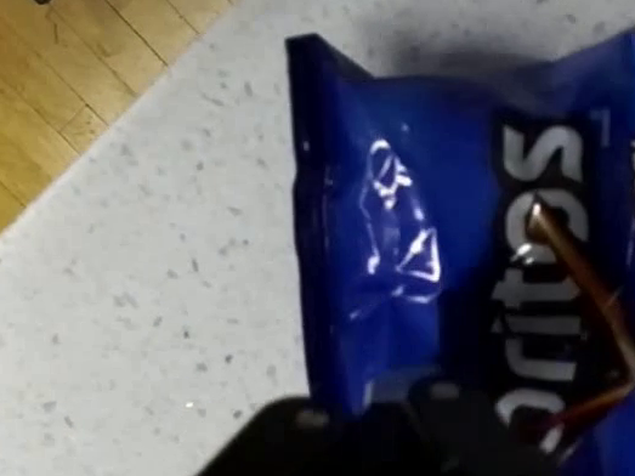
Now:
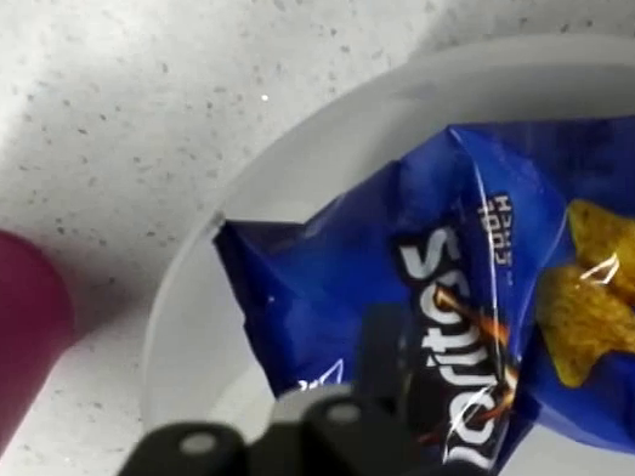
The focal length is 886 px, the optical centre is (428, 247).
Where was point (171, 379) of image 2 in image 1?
out of view
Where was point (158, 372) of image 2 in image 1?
out of view
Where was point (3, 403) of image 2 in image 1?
out of view
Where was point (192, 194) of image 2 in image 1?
out of view
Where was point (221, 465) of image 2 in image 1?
on the gripper
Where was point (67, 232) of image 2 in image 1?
out of view
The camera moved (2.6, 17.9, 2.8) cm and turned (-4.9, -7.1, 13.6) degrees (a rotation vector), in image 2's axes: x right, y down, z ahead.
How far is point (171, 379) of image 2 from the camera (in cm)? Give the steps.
In image 1: out of view, so can't triangulate
Estimated depth ≈ 22.0 cm
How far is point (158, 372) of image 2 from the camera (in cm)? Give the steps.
In image 1: out of view, so can't triangulate
Estimated depth ≈ 21.6 cm
